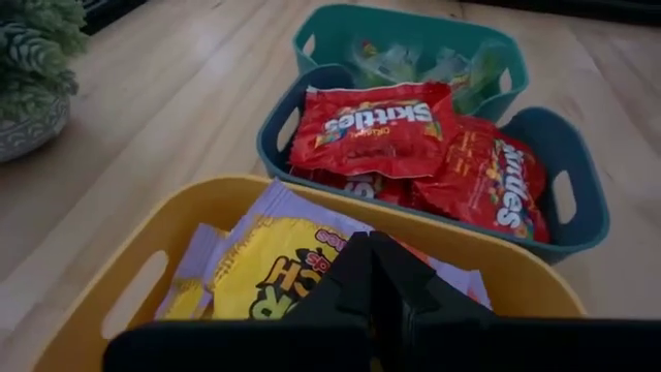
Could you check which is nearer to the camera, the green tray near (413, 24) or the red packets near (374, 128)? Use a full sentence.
Of the green tray near (413, 24) and the red packets near (374, 128), the one in front from the camera's view is the red packets.

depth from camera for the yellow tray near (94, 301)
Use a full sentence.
The yellow tray near (94, 301) has a depth from the camera of 10.5 cm.

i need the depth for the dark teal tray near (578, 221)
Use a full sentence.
Seen from the camera, the dark teal tray near (578, 221) lies at a depth of 14.7 cm.

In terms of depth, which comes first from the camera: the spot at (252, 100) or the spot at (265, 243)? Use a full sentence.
Depth-wise, of the spot at (252, 100) and the spot at (265, 243), the nearer is the spot at (265, 243).

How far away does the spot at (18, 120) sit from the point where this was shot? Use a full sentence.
Along the camera's viewing axis, the spot at (18, 120) is 18.9 cm out.

